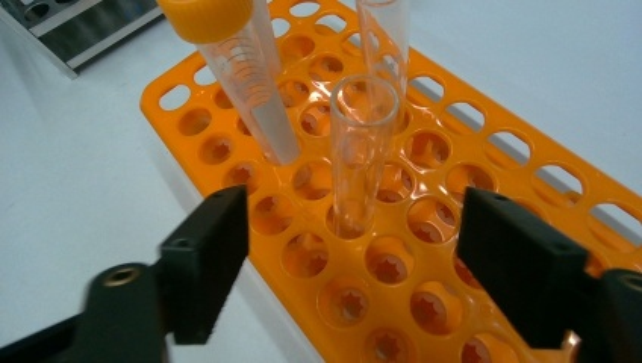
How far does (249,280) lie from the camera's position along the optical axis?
0.174 meters

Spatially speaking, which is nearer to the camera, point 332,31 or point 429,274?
point 429,274

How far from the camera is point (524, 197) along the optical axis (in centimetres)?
12.5

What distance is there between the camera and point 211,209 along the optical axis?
0.258ft

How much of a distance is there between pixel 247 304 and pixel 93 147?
161mm

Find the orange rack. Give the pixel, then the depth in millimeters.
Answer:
(423, 288), 119 millimeters

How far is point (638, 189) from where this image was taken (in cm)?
16.7

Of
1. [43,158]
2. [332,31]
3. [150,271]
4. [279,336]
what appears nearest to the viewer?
[150,271]

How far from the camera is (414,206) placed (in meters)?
0.130

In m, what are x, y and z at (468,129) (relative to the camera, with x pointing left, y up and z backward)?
(-0.065, 0.023, -0.144)

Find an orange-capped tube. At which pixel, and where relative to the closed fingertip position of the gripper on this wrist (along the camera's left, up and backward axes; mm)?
(233, 68), offset (33, 38, 22)

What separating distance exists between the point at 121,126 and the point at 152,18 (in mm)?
102

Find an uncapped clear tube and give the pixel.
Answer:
(364, 152)

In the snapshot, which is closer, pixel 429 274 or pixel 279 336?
pixel 429 274

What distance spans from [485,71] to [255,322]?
8.07 inches

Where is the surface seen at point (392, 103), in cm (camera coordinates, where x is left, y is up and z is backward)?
(-1.6, 1.7, -7.4)

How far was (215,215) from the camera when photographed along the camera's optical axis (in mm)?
75

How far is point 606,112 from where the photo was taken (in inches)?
7.44

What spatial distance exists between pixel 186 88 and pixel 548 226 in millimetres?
186

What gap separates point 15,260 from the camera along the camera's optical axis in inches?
7.76
